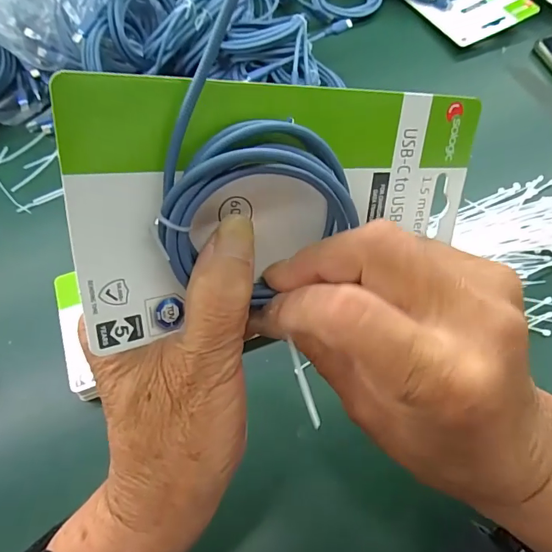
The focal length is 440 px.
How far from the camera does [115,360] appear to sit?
17.0 cm

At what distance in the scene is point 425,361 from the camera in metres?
0.14

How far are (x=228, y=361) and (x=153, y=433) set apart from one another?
38 millimetres

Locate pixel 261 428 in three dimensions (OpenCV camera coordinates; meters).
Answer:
(-0.010, 0.107, 0.307)

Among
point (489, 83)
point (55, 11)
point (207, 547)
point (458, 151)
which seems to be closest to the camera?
point (458, 151)

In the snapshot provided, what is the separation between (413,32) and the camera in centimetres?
50.2

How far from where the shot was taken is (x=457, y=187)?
0.22 meters

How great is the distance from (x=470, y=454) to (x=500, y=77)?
1.459 feet

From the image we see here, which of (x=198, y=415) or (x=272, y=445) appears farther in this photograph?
(x=272, y=445)

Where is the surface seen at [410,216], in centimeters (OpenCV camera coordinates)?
(6.5, -2.9, 21.4)

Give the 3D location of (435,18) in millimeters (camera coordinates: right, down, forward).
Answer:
(180, -290, 495)

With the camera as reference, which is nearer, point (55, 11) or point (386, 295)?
point (386, 295)

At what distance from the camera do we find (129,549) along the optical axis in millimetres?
168

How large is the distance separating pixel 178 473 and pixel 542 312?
0.985ft

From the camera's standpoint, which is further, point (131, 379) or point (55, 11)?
point (55, 11)

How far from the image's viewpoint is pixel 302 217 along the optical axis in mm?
185

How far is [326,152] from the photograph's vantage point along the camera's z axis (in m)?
0.17

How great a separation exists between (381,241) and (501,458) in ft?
0.30

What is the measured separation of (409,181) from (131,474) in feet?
0.56

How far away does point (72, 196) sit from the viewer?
0.15 metres

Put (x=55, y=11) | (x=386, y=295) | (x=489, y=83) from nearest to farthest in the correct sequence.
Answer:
(x=386, y=295) < (x=55, y=11) < (x=489, y=83)

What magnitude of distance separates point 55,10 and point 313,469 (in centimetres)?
45.4

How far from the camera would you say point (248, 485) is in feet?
0.98
